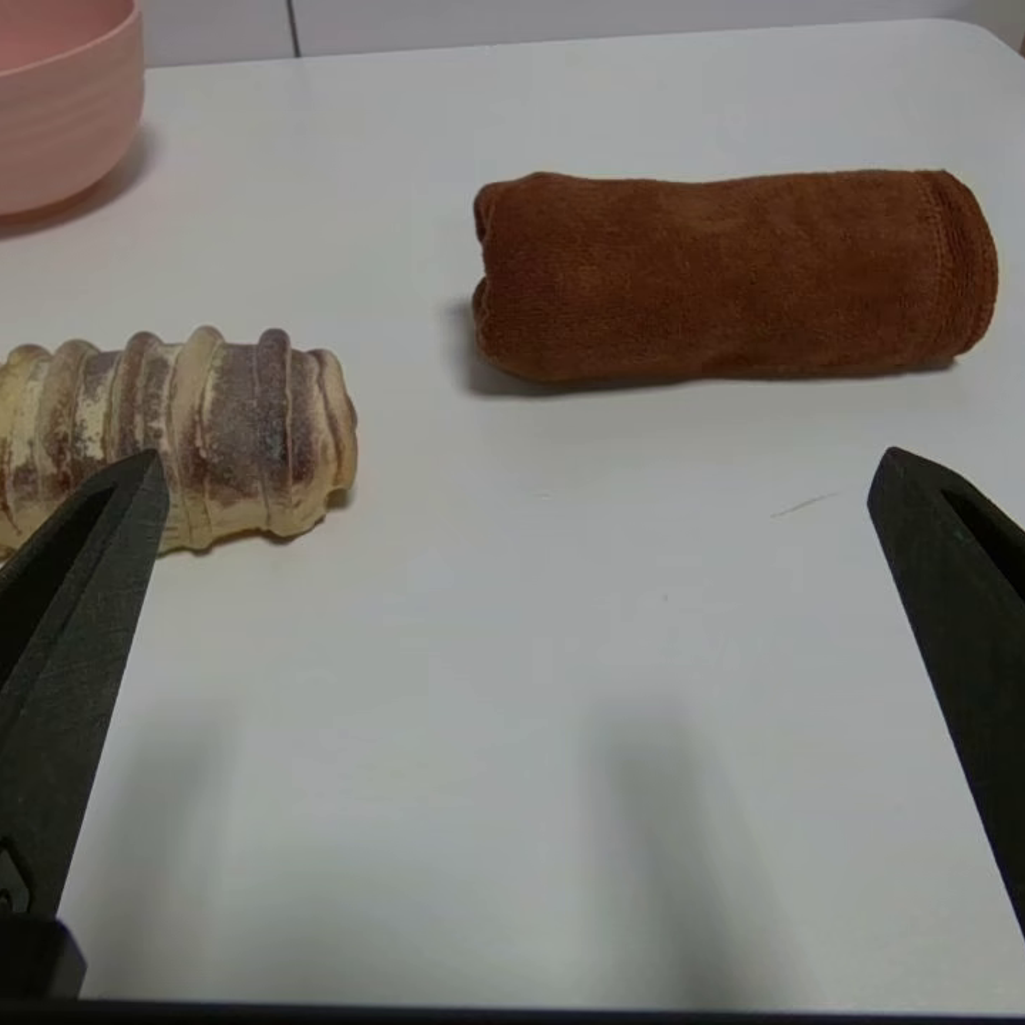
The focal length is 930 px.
Would you say the towel at (x=786, y=275) is wider than 2 cm? Answer yes or no.
yes
In which horizontal direction must the towel at (x=786, y=275) be translated to be centred in the frame?
left
